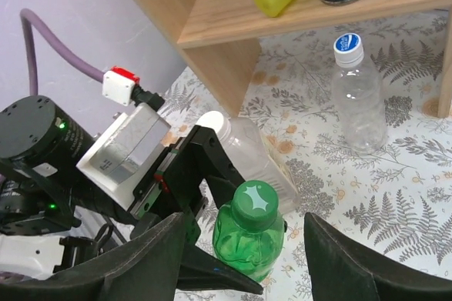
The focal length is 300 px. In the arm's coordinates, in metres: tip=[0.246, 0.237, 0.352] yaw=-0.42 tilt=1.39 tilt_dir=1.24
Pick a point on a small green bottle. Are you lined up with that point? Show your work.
Small green bottle: pixel (249, 229)
Going straight down, the gripper lands at: (352, 300)
Offset right in the picture ≈ -0.022 m
Offset up in the picture ≈ 0.015 m
Picture right, in the arm's axes = (cos(yaw), sin(yaw)) = (cos(-0.42), sin(-0.42)) = (0.913, -0.408)
Picture up, in the arm's axes = (-sin(yaw), cos(yaw)) = (0.408, 0.913)
Move = offset right × picture right + offset up × picture up = -0.022 × (0.913, -0.408) + 0.015 × (0.408, 0.913) = (-0.014, 0.023) m
Goal = tip + move = (0.246, 0.237) + (-0.014, 0.023) = (0.232, 0.260) m
Length of the move = √((-0.014)² + 0.023²) = 0.027 m
Lined up (within 0.02 m)? 0.027 ≥ 0.02, so no
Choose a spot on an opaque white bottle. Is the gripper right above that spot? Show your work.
Opaque white bottle: pixel (254, 156)
Going straight down, the gripper lands at: (352, 300)
Offset right in the picture ≈ -0.066 m
Offset up in the picture ≈ 0.150 m
Picture right, in the arm's axes = (cos(yaw), sin(yaw)) = (cos(-0.42), sin(-0.42)) = (0.913, -0.408)
Picture up, in the arm's axes = (-sin(yaw), cos(yaw)) = (0.408, 0.913)
Move = offset right × picture right + offset up × picture up = -0.066 × (0.913, -0.408) + 0.150 × (0.408, 0.913) = (0.001, 0.164) m
Goal = tip + move = (0.246, 0.237) + (0.001, 0.164) = (0.247, 0.401) m
Length of the move = √(0.001² + 0.164²) = 0.164 m
Lined up (within 0.02 m)? 0.164 ≥ 0.02, so no
